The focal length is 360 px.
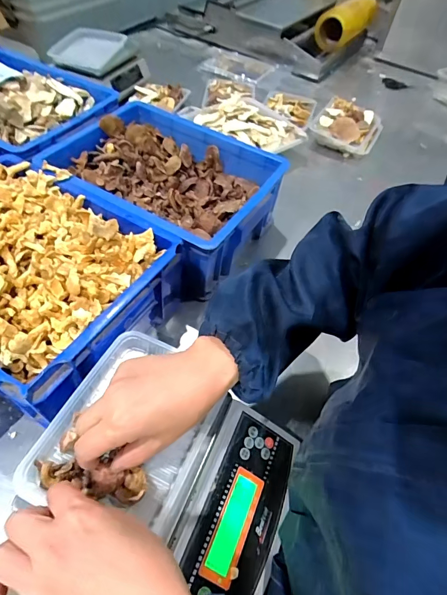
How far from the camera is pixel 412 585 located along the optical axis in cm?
16.2

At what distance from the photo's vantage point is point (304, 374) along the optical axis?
0.516 m

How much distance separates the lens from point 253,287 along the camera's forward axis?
0.314m

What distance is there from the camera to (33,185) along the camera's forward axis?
0.519m

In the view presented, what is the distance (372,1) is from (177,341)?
5.173 ft

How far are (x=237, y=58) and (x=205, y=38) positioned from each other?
29.5cm

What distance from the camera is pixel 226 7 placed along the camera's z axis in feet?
4.430

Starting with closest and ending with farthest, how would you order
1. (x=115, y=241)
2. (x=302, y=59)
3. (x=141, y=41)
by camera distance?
(x=115, y=241)
(x=302, y=59)
(x=141, y=41)

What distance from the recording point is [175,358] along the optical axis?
0.314 m

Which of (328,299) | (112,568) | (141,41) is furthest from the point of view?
(141,41)

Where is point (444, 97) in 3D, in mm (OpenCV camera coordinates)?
(707, -641, 1159)

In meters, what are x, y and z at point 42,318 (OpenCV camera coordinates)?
(-0.199, 0.023, 0.397)

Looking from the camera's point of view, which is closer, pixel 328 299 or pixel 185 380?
pixel 185 380

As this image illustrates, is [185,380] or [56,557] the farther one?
[185,380]

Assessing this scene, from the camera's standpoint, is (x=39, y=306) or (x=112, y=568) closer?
(x=112, y=568)

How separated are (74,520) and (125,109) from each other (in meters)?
0.710

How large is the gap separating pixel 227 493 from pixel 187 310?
0.923 feet

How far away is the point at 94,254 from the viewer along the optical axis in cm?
44.4

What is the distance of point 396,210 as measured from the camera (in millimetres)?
325

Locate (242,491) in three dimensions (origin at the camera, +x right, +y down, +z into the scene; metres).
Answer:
(0.019, 0.196, 0.367)

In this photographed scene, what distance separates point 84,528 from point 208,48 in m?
1.599

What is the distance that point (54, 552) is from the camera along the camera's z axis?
22.8cm

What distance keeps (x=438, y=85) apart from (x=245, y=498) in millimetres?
1373
